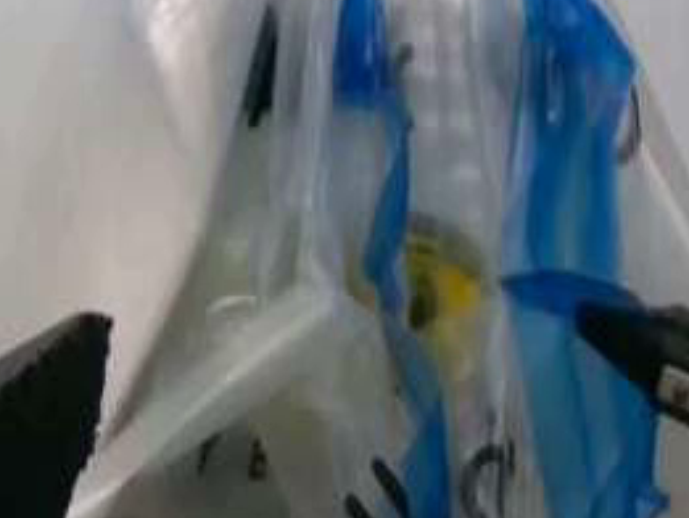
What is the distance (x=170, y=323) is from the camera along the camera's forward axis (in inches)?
13.70

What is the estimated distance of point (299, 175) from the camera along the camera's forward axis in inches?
14.08

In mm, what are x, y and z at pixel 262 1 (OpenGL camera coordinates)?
(-30, 72, -329)

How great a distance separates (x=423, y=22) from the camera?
377 millimetres

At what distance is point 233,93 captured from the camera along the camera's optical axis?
29.7cm

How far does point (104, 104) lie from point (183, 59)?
7.3 centimetres

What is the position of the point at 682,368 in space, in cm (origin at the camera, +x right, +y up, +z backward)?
(12.0, -2.9, -30.0)

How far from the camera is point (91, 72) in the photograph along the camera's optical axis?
0.34 meters

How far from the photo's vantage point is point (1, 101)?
323mm

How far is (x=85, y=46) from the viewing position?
334 mm

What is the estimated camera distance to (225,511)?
367 millimetres

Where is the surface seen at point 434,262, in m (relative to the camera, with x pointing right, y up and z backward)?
(0.040, -0.002, -0.379)

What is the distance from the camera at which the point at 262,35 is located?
1.157 ft
